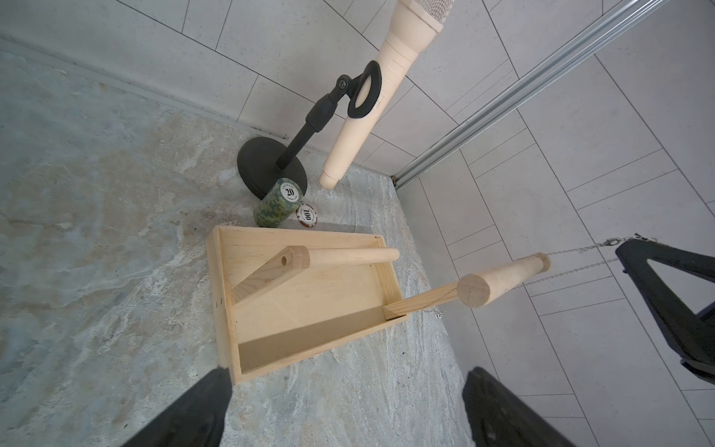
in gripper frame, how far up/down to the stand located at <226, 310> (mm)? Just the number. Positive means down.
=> 76
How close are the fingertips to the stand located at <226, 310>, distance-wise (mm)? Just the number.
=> 178
